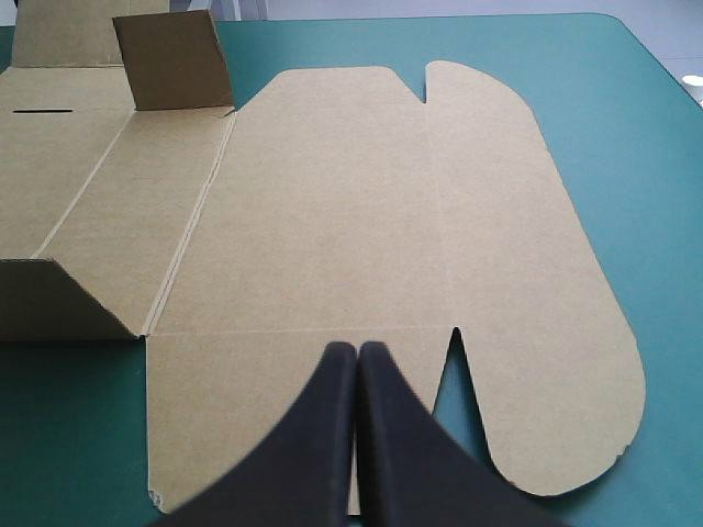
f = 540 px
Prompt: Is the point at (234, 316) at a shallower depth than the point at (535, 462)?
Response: nope

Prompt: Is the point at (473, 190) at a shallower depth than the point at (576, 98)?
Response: yep

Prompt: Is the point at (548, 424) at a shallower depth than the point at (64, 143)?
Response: yep

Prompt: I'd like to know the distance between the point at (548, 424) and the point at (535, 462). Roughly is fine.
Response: 23 mm

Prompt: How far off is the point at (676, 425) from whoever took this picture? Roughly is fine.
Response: 275 mm

